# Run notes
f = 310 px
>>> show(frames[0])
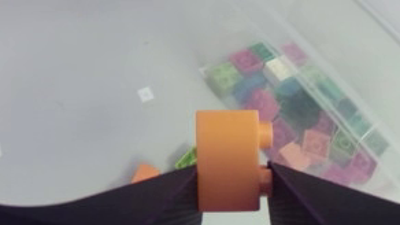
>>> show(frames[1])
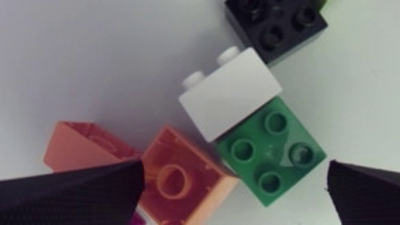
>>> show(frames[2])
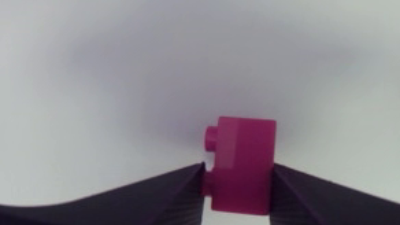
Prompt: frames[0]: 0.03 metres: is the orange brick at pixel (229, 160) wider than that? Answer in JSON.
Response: {"answer": false}

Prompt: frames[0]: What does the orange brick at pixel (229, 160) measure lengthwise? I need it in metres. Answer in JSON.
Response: {"answer_m": 0.031}

